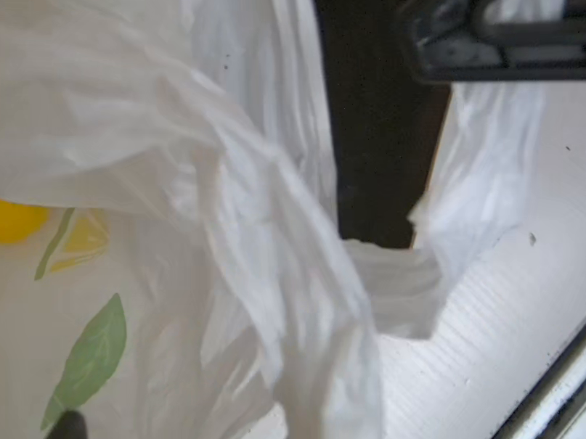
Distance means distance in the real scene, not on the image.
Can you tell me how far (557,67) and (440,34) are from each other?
25 millimetres

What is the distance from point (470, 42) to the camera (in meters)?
0.115

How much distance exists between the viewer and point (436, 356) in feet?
1.058

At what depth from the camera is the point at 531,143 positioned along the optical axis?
0.470ft

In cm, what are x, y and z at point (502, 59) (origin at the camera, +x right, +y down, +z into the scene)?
(4.4, -3.4, 11.7)

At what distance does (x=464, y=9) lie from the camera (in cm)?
11.0

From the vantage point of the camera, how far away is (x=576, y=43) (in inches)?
4.47

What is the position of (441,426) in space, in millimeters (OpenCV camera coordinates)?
(80, 110, 321)

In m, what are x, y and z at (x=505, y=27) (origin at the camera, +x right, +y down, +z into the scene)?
(0.044, -0.039, 0.113)

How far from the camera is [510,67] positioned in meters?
0.118

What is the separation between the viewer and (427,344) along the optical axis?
0.322 meters

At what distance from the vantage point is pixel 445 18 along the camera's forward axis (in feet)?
0.365

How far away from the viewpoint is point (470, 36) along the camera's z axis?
114 mm
